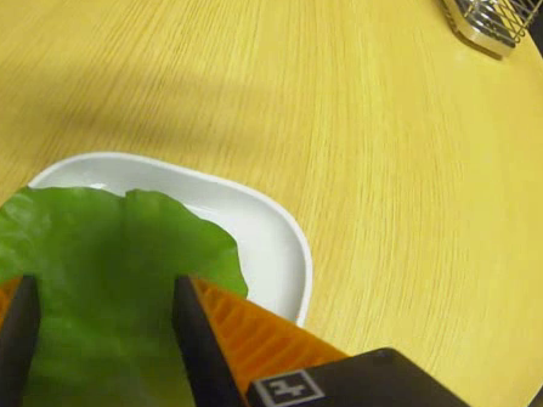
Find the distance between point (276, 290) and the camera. 19.4 centimeters
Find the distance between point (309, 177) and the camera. 22.7 centimeters
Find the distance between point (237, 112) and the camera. 22.9 centimeters
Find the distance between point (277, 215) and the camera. 19.6 centimeters
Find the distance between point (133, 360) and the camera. 13.6 centimeters
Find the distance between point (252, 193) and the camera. 19.3 centimeters
